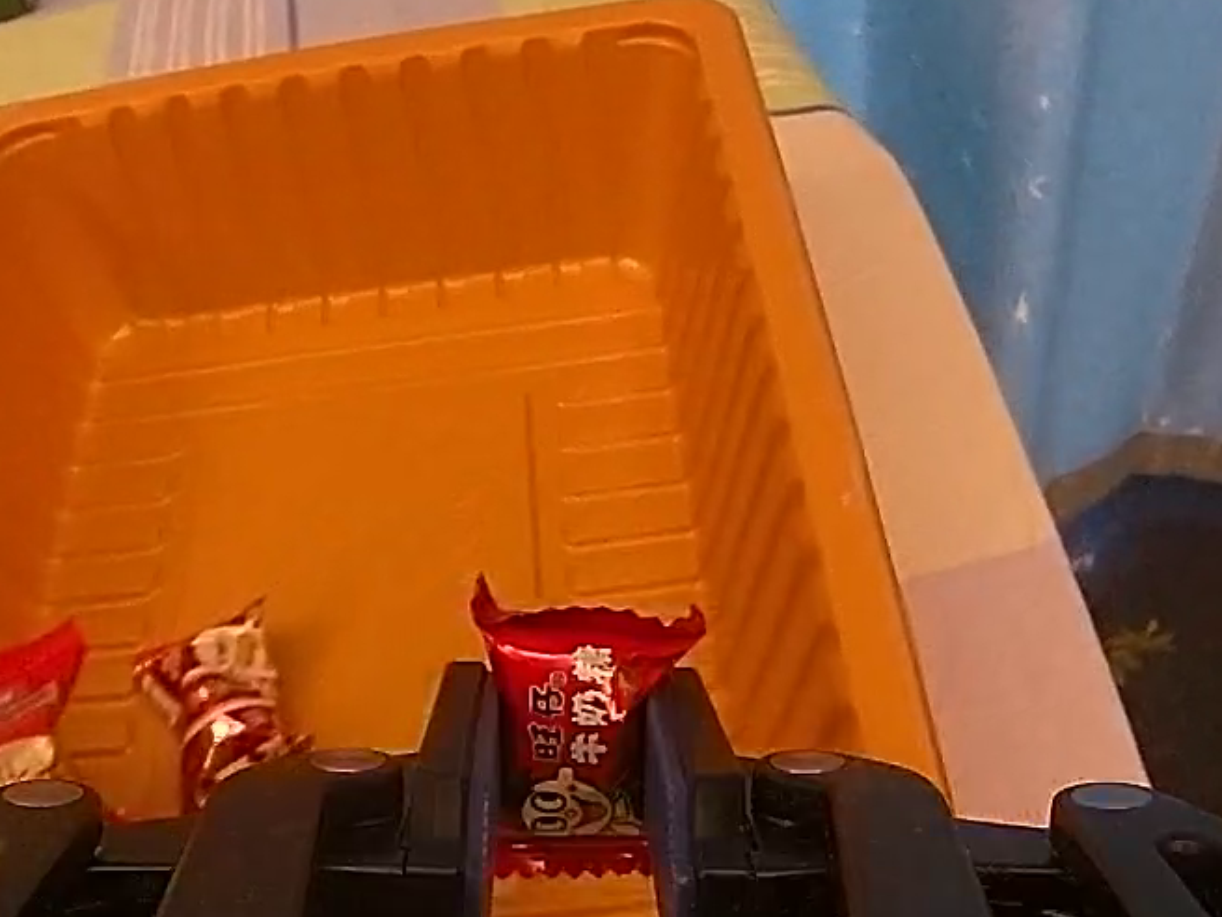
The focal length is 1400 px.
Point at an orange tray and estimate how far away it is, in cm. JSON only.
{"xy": [339, 334], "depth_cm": 38.2}
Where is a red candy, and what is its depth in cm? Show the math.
Position in the image: (567, 671)
Endpoints: (547, 874), (589, 607)
Size in the image = sqrt((589 - 547)^2 + (874 - 607)^2) = 270 px
Real size: about 2.9 cm
Depth = focal length * real size / size in the image = 1400 * 2.9 / 270 = 15.0 cm
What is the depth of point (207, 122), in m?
0.367
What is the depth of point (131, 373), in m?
0.382
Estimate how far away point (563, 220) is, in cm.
38.5
